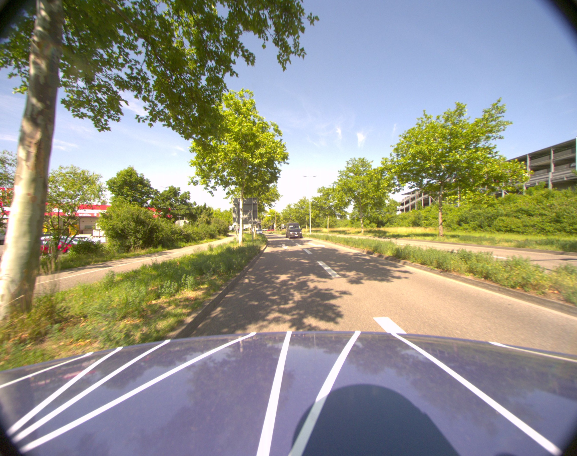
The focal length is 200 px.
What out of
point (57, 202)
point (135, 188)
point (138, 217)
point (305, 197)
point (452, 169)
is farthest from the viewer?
point (305, 197)

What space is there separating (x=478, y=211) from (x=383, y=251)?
33.6m

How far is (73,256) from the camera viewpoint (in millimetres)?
14510

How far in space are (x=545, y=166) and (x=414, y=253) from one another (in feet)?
293

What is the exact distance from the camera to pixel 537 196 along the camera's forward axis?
94.7 feet

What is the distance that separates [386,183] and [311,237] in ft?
41.7

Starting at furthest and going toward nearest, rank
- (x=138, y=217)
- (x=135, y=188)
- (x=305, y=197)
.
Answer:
(x=305, y=197), (x=135, y=188), (x=138, y=217)

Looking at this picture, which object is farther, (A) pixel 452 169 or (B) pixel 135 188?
(B) pixel 135 188

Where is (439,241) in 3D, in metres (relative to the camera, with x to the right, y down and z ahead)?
(12.25, 0.93, 16.53)

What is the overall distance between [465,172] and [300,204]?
162 ft

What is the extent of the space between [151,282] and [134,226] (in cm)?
1120

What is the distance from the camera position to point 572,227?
18395mm

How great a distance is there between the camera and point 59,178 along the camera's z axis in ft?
32.4

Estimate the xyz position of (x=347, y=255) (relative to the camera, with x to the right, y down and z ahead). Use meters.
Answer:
(3.36, 1.44, 11.71)

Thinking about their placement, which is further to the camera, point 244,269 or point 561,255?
point 561,255

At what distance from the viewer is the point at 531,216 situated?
1005 inches

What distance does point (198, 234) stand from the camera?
26563 mm

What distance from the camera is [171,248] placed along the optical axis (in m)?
17.7

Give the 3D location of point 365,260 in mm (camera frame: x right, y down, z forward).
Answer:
(3730, 1465, 9932)

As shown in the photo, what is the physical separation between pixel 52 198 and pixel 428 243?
77.7 feet

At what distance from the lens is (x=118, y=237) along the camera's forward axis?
14.8 metres

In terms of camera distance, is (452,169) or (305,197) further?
(305,197)

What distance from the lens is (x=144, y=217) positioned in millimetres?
15319
